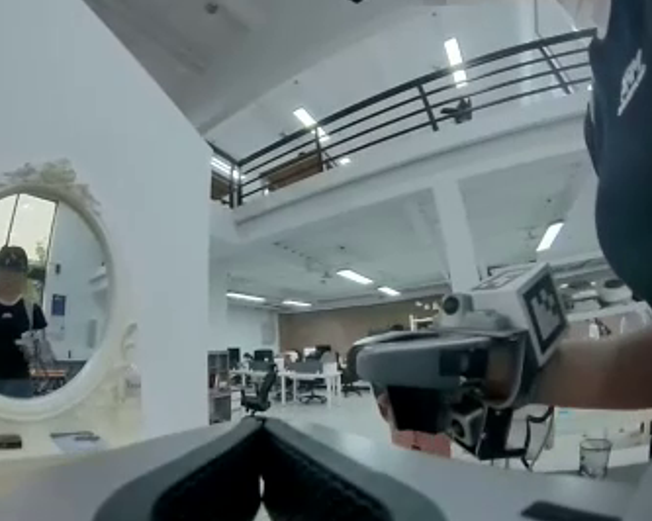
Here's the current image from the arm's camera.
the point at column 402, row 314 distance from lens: 5275 mm.
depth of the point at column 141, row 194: 888 mm.
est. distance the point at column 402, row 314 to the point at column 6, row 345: 5330 mm.
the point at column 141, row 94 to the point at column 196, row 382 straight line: 1168 mm.
